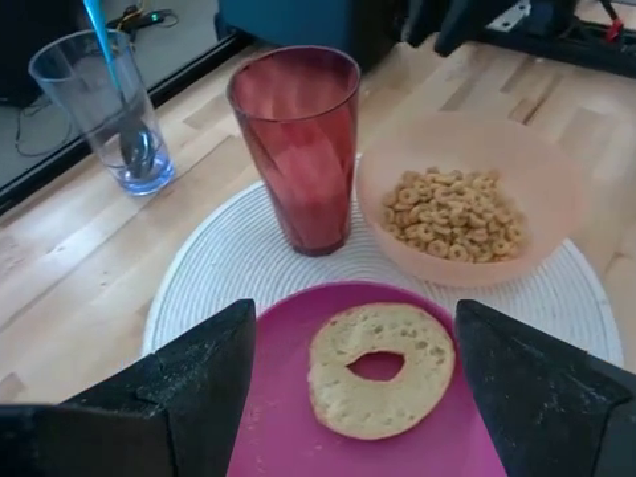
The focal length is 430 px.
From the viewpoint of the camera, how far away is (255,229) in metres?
0.42

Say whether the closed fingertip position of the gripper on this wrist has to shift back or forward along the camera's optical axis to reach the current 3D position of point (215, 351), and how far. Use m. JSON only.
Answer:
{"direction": "back", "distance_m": 0.033}

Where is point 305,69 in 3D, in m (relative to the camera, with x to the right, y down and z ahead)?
(-0.009, -0.125, 0.319)

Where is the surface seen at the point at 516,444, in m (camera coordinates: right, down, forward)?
(0.037, 0.039, 0.080)

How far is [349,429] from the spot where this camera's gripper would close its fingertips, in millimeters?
190

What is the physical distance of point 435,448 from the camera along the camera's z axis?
0.897 ft

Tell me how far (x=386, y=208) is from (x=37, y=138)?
89.22 inches

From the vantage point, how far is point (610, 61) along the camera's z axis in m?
0.51

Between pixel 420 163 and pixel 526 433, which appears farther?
pixel 420 163

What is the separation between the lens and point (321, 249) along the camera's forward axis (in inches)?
14.99

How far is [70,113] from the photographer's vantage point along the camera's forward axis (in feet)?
1.25

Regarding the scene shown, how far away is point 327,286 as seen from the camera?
13.17 inches

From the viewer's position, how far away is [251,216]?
16.88 inches

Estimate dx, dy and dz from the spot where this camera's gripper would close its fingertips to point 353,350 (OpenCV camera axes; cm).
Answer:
(1.5, 6.0, 19.7)

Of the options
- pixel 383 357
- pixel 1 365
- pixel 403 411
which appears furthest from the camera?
pixel 1 365

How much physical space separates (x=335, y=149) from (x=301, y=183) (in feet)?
0.12

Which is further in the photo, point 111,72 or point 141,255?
point 141,255

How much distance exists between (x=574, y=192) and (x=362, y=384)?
0.22 m

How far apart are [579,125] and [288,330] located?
391 mm

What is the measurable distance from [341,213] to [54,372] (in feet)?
0.87

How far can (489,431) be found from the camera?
0.295 feet

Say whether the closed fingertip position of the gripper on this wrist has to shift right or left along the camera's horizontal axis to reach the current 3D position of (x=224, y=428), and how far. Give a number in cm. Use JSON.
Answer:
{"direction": "left", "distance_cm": 2.8}

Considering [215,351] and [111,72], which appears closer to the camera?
[215,351]

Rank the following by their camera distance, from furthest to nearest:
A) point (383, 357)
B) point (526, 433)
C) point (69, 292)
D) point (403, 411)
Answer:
point (69, 292), point (383, 357), point (403, 411), point (526, 433)

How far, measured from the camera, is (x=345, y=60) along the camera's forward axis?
296mm

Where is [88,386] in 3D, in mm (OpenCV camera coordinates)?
(-182, 117, 335)
